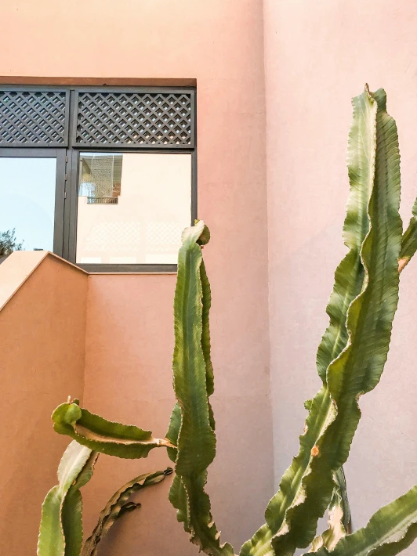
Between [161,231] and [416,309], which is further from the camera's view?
[161,231]

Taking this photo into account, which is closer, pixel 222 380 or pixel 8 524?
pixel 8 524

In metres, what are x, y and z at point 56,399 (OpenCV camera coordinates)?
(-0.79, 0.63, 2.18)

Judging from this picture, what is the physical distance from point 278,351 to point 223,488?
921 millimetres

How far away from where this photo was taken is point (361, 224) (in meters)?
0.79

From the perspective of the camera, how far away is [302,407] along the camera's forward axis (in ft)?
6.76

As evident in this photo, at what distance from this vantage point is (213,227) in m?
2.81

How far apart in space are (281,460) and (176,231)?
1.61m

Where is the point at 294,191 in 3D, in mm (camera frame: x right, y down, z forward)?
(472, -476, 2284)

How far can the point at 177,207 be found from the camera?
2.95m

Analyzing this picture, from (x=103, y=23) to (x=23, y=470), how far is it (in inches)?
114

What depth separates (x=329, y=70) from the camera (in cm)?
183

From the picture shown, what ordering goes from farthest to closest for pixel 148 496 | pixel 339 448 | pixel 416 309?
1. pixel 148 496
2. pixel 416 309
3. pixel 339 448

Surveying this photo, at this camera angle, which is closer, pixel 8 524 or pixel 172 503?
pixel 172 503

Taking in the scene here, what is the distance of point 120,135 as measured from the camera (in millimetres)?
2986

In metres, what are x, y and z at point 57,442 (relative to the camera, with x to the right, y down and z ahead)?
(-0.77, 0.85, 2.15)

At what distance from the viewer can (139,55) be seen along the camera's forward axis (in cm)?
294

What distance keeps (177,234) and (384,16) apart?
1.84m

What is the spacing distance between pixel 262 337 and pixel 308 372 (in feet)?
2.41

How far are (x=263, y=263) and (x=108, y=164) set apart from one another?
1310mm

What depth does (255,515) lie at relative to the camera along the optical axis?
8.41ft

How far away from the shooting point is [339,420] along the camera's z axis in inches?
29.3

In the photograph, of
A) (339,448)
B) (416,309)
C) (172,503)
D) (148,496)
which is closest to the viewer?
(339,448)
